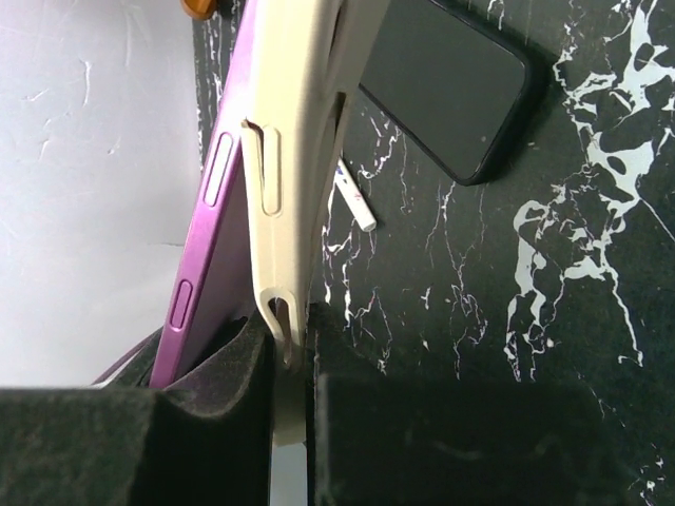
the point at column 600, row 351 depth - 8.6 inches
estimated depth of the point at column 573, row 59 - 8.2 inches
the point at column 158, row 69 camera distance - 25.8 inches
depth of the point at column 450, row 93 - 10.1 inches
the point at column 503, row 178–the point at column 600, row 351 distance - 3.9 inches
